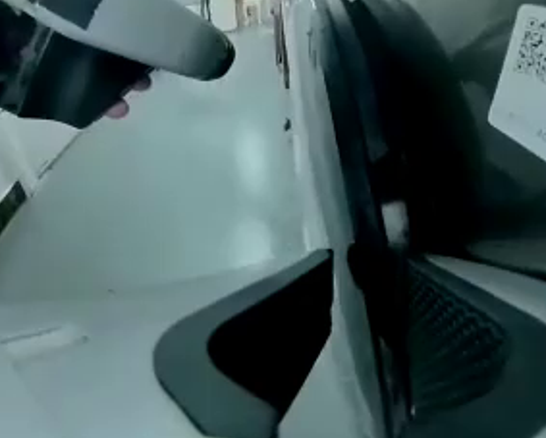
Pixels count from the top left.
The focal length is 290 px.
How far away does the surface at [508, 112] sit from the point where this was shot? Around 5.5cm
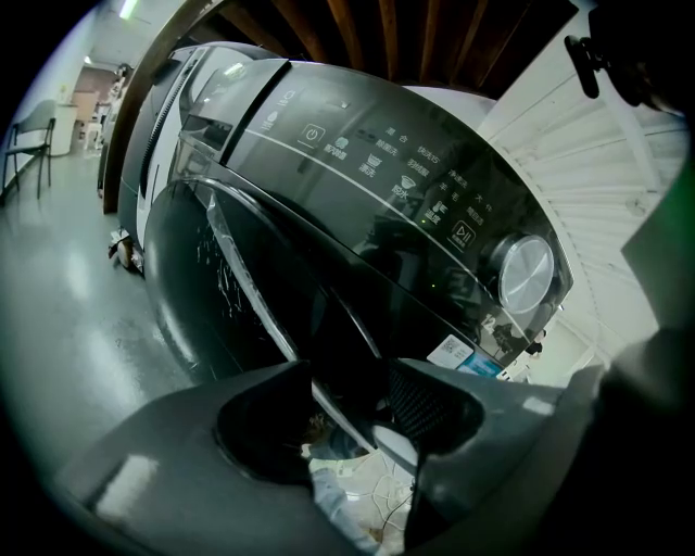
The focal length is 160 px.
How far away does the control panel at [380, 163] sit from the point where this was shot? Around 9.7cm
